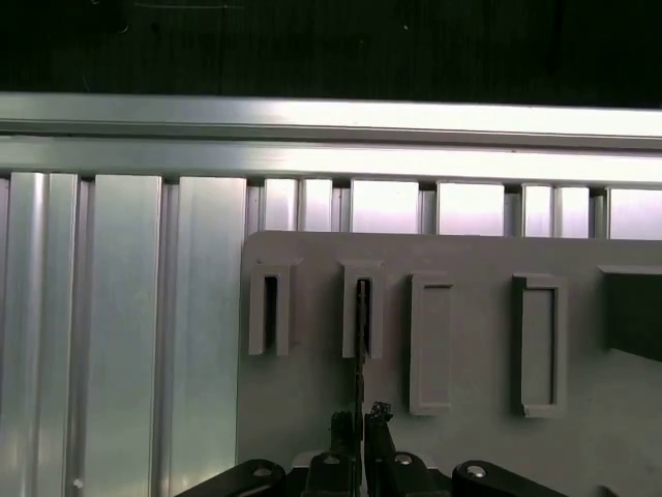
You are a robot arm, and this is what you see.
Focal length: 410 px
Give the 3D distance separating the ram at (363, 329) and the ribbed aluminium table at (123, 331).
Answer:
Roughly 111 mm.
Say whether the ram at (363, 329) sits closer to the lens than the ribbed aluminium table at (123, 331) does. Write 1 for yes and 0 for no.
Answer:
1
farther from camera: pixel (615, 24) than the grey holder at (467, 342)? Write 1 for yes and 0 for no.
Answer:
1
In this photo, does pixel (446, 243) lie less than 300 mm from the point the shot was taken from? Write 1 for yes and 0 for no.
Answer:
1
